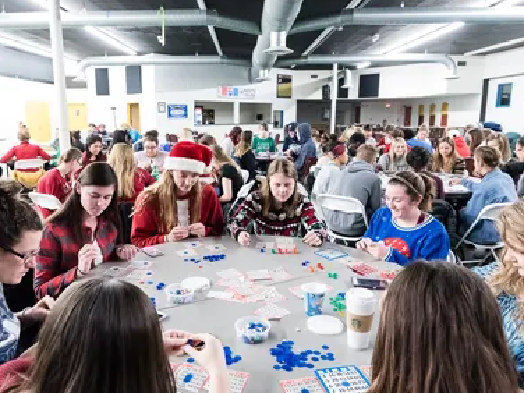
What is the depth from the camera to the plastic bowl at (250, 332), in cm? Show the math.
Edges: (235, 328), (271, 328)
Physical size across the view ≈ 13.3 cm
Size in pixels = 271 - 235 = 36 px
Focal length ≈ 410 px
Distance = focal length × physical size / size in pixels = 410 × 13.3 / 36 = 151.5 cm
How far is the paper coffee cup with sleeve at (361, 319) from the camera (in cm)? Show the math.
Edges: (360, 287), (360, 350)
Physical size across the view ≈ 22.3 cm
Size in pixels = 350 - 287 = 63 px
Distance = focal length × physical size / size in pixels = 410 × 22.3 / 63 = 145.1 cm
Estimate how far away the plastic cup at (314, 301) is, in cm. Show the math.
Edges: (313, 282), (313, 316)
Physical size across the view ≈ 14.1 cm
Size in pixels = 316 - 282 = 34 px
Distance = focal length × physical size / size in pixels = 410 × 14.1 / 34 = 170.0 cm
